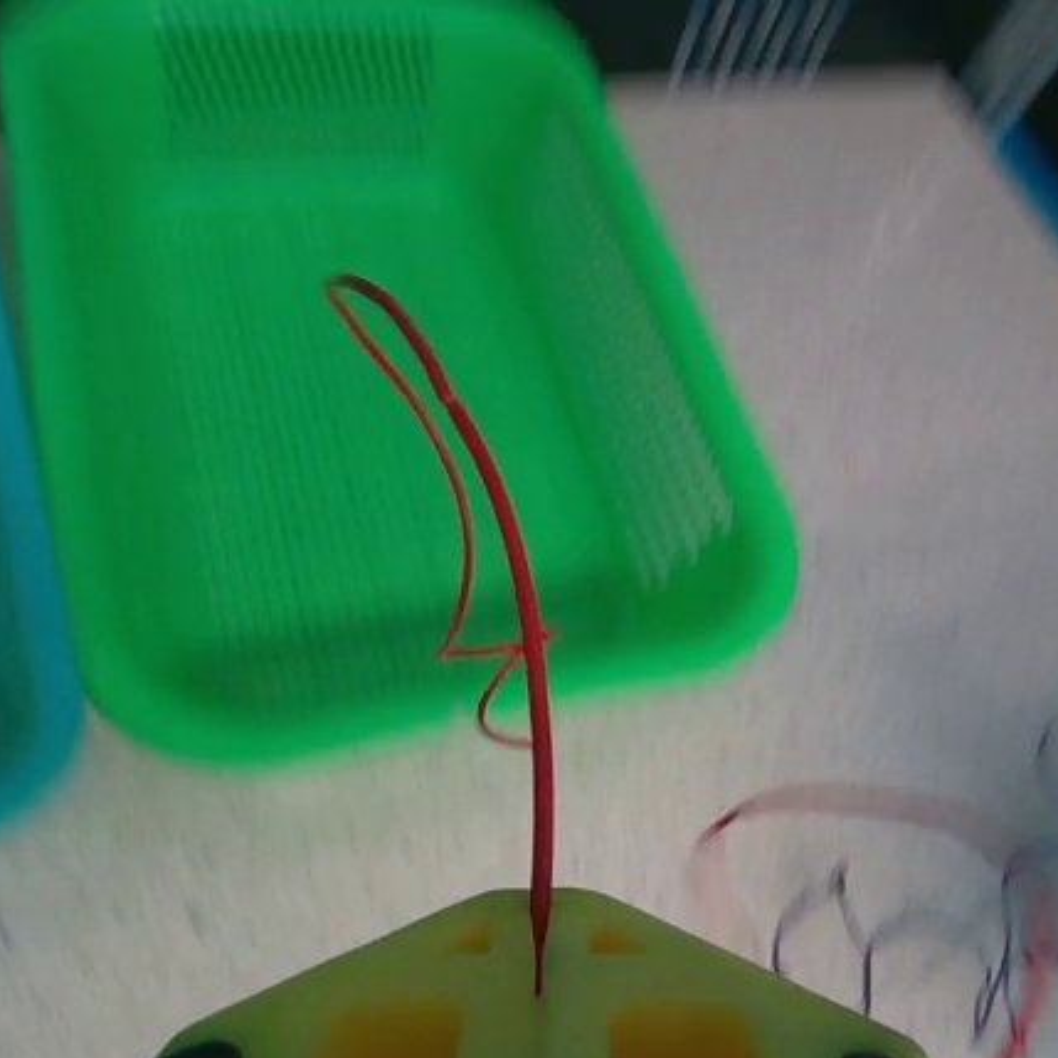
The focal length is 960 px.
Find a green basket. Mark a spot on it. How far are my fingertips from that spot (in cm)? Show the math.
Where the fingertips would meet: at (540, 943), depth ≈ 9.3 cm
Green basket: at (218, 154), depth ≈ 49.1 cm
Forward = object depth − fingertip depth = 49.1 − 9.3 = 39.8 cm
Right of the fingertips ≈ -16.1 cm
Down from the fingertips ≈ -25.9 cm
Total distance = √(forward² + right² + down²) = √(39.8² + (-16.1)² + (-25.9)²) = 50.1 cm
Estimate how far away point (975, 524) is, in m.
0.53
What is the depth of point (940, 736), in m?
0.46
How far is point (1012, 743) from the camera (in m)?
0.47
